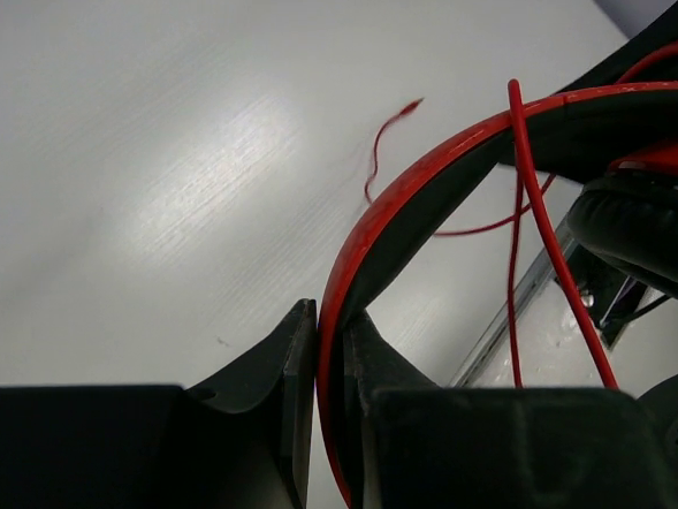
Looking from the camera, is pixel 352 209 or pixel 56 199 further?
pixel 352 209

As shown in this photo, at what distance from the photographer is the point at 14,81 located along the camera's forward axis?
1.232 feet

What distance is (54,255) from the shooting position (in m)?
0.358

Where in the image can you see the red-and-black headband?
[379, 219]

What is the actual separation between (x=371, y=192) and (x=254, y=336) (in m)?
0.180

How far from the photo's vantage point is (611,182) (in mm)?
132

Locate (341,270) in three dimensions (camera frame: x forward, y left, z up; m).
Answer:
(0.115, -0.001, -0.004)

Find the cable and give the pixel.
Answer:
[515, 242]

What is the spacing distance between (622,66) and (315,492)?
0.368 meters

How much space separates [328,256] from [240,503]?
0.388 metres

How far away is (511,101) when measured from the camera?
0.110 meters

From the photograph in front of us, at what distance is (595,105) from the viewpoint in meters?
0.110

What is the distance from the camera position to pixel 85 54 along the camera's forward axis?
0.397m

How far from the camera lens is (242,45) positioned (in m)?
0.443

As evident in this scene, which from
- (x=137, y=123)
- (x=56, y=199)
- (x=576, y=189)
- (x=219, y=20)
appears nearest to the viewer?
(x=56, y=199)

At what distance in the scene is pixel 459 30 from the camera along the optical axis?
0.530 m

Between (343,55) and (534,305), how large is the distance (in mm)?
335

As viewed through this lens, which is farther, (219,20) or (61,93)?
(219,20)

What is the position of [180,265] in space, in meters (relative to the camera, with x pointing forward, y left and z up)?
(0.385, 0.135, -0.009)
